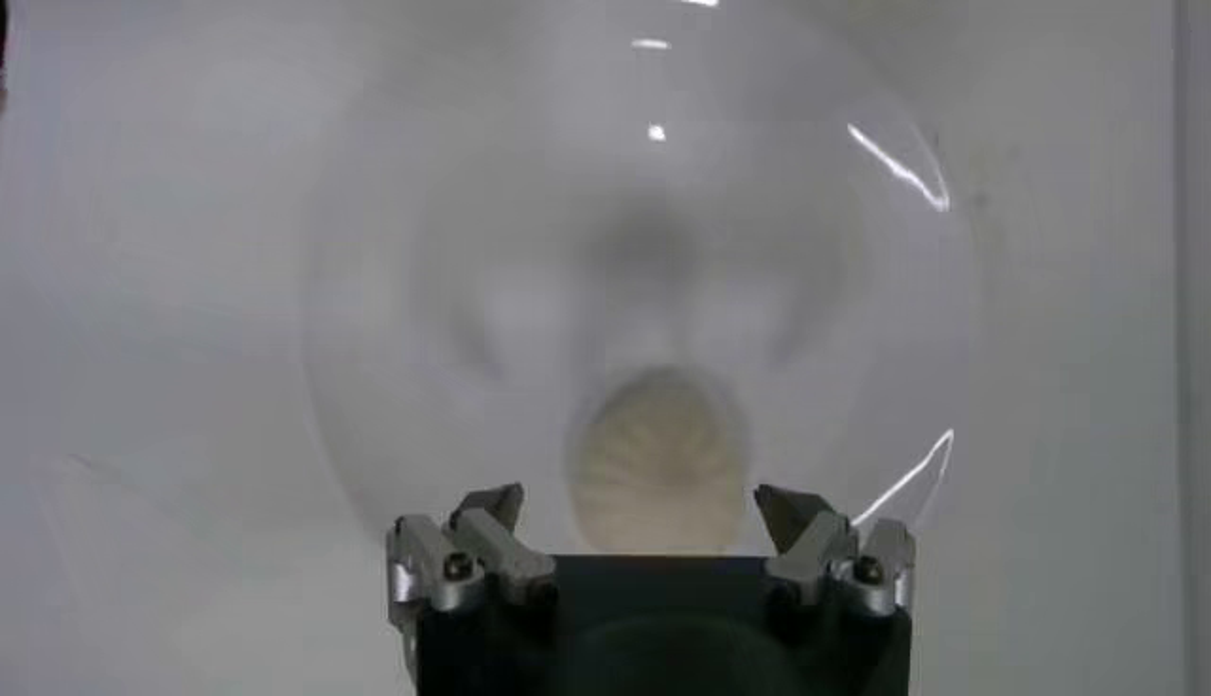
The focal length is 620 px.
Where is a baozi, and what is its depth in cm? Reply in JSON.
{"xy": [659, 460], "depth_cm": 29.9}
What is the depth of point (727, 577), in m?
0.156
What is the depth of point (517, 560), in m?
0.151
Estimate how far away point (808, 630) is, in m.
0.139
